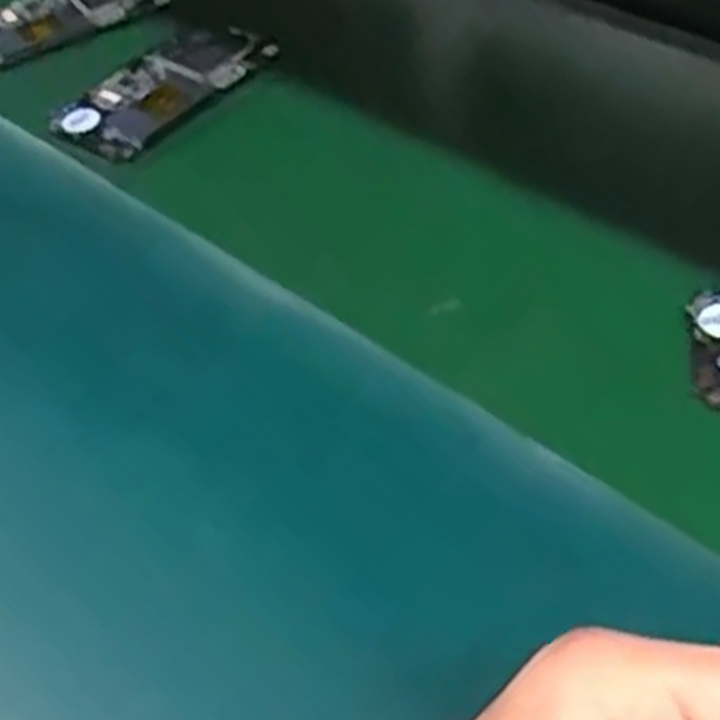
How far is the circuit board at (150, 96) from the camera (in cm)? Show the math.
Edges: (79, 146), (246, 32)
Physical span ≈ 10.9 cm
Span in the image = √((246 - 79)² + (146 - 32)²) = 202 px
Focal length ≈ 1180 px
Distance = focal length × physical span / span in the image = 1180 × 10.9 / 202 = 63.7 cm
